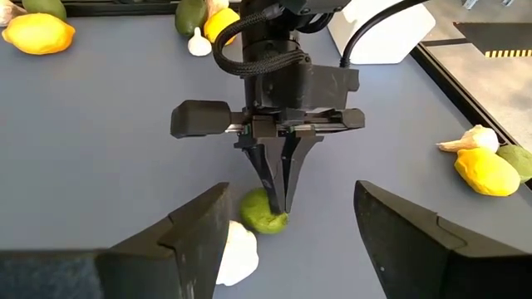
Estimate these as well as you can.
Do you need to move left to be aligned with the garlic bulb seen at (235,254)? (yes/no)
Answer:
Yes
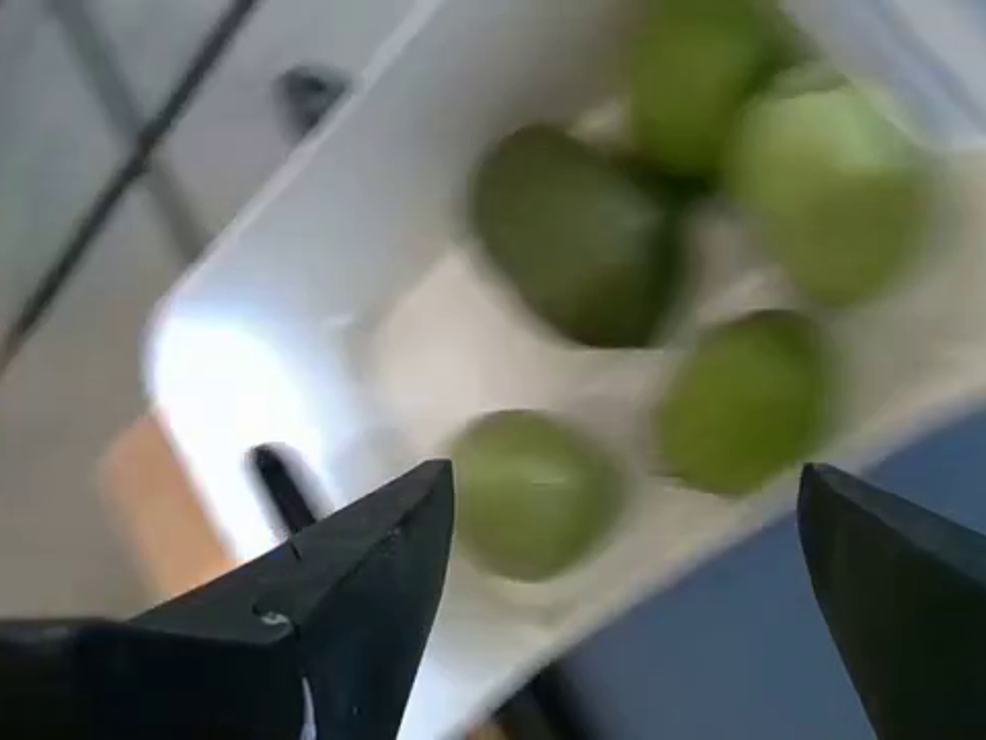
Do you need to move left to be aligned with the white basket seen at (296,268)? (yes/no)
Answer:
Yes
